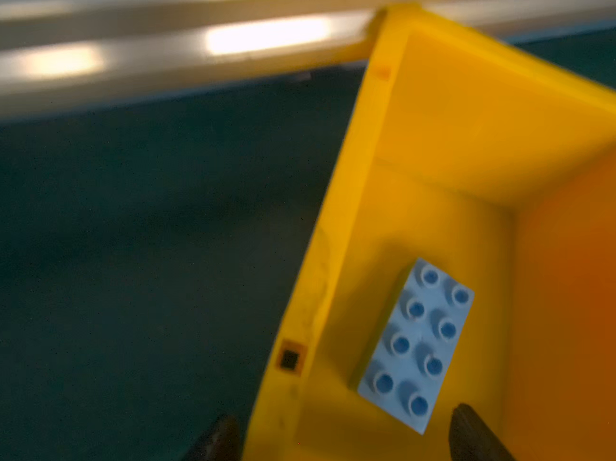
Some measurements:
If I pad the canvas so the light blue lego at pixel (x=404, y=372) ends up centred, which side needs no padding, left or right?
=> Left.
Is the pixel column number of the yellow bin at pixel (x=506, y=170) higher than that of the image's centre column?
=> Yes.
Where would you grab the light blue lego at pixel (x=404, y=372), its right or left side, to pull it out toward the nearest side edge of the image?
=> Right.
